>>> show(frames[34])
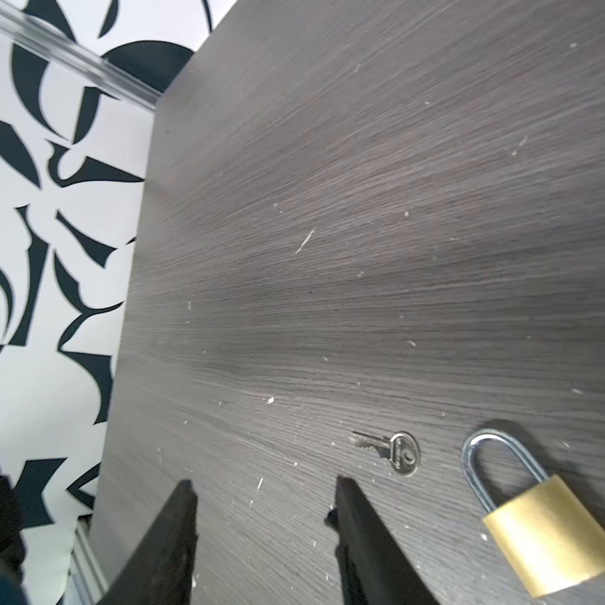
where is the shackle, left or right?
Right
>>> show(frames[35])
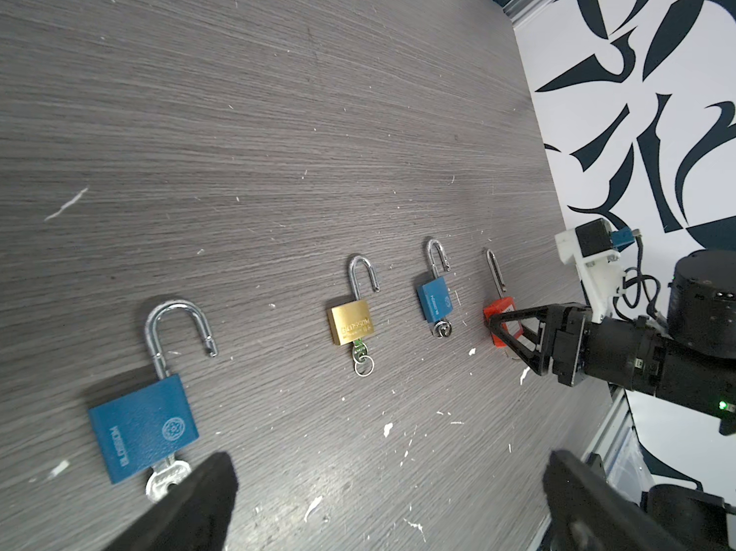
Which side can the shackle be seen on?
Left
